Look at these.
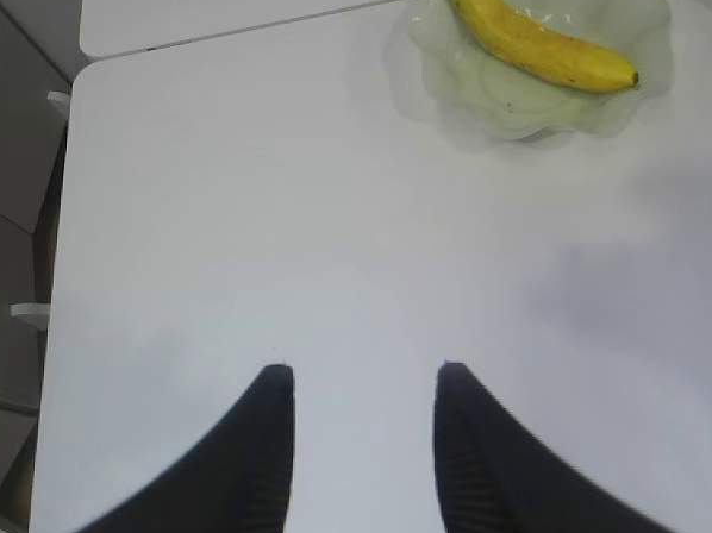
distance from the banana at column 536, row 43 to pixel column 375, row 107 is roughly 15.4 cm
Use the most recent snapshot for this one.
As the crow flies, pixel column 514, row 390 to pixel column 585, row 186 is 18.5 cm.
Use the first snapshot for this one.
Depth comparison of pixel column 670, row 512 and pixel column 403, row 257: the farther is pixel column 403, row 257.
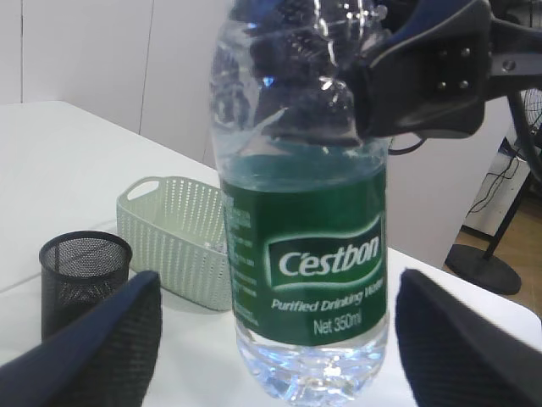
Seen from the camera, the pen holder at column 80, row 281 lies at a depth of 37.7 cm.
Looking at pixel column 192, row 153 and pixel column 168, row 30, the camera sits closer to pixel column 168, row 30.
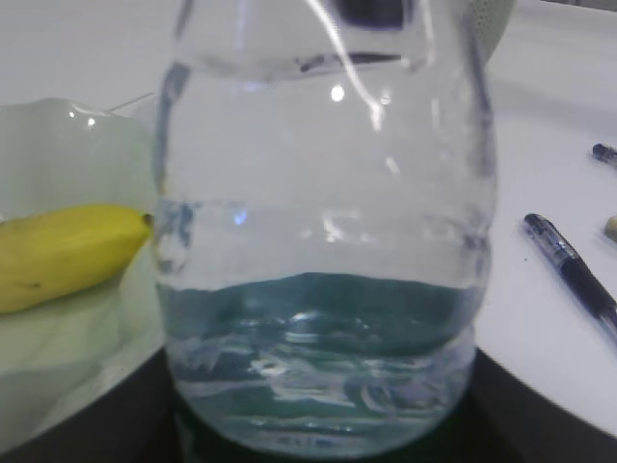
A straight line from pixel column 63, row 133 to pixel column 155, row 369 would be 21.3 cm long.
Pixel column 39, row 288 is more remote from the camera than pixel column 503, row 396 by 12.3 cm.
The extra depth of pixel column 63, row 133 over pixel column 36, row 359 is 6.4 cm.
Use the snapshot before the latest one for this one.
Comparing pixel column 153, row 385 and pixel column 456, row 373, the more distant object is pixel column 153, row 385.
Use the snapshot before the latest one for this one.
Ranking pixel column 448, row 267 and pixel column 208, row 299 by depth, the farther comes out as pixel column 448, row 267.
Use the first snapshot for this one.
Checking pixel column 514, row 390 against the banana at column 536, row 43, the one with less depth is pixel column 514, row 390.
